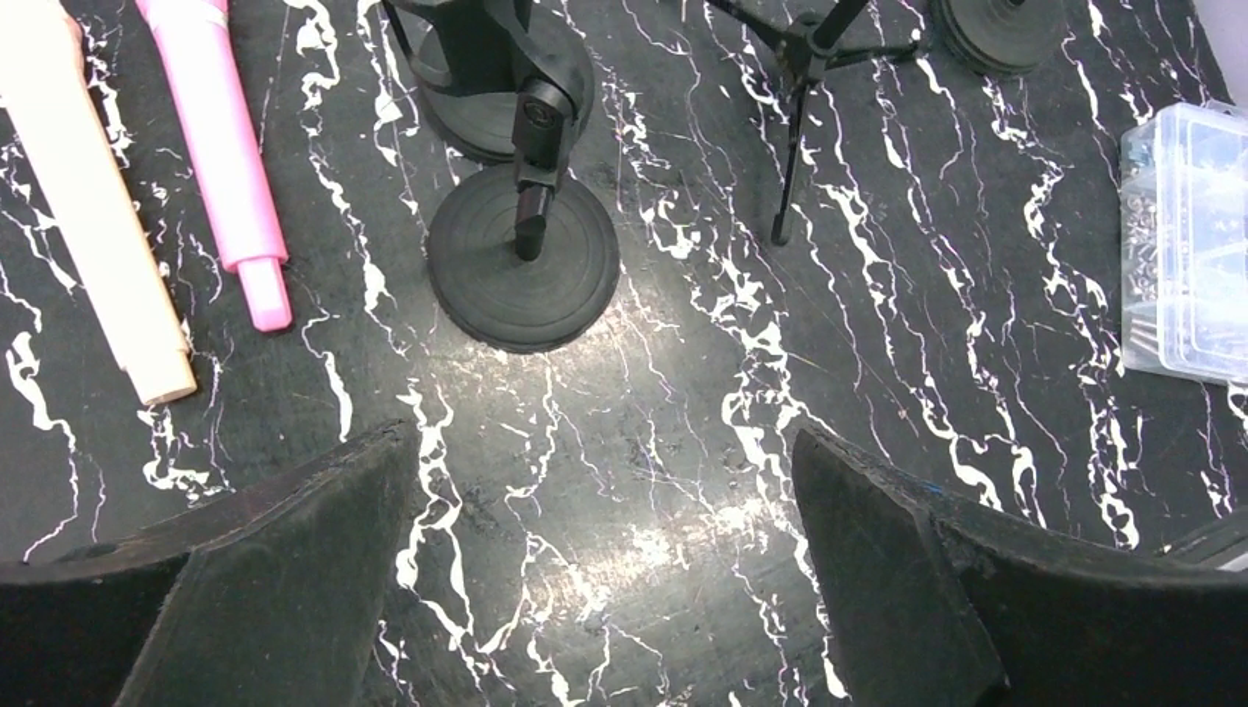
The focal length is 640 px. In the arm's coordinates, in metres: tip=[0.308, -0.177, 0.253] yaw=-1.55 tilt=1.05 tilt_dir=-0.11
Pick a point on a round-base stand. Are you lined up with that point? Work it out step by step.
Round-base stand: pixel (523, 257)
Where the gripper would land, going straight down: (518, 452)
Error right in the picture ~ -0.003 m
Error up in the picture ~ 0.110 m
Picture right, in the arm's axes = (cos(yaw), sin(yaw)) = (cos(-1.55), sin(-1.55)) = (0.021, -1.000)
Picture up, in the arm's axes = (-sin(yaw), cos(yaw)) = (1.000, 0.021)
Move = error right * picture right + error up * picture up = -0.003 * (0.021, -1.000) + 0.110 * (1.000, 0.021) = (0.110, 0.005) m
Target = tip + move = (0.308, -0.177) + (0.110, 0.005) = (0.418, -0.172) m
Length of the move = sqrt(0.110**2 + 0.005**2) = 0.110 m
Lined up (within 0.02 m)? 0.110 >= 0.02, so no
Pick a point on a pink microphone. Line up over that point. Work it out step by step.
Pink microphone: pixel (221, 133)
Where the gripper would land, going straight down: (518, 452)
Error right in the picture ~ -0.164 m
Error up in the picture ~ 0.164 m
Picture right, in the arm's axes = (cos(yaw), sin(yaw)) = (cos(-1.55), sin(-1.55)) = (0.021, -1.000)
Picture up, in the arm's axes = (-sin(yaw), cos(yaw)) = (1.000, 0.021)
Move = error right * picture right + error up * picture up = -0.164 * (0.021, -1.000) + 0.164 * (1.000, 0.021) = (0.161, 0.167) m
Target = tip + move = (0.308, -0.177) + (0.161, 0.167) = (0.469, -0.010) m
Length of the move = sqrt(0.161**2 + 0.167**2) = 0.232 m
Lined up before moving (within 0.02 m)? 0.232 >= 0.02, so no
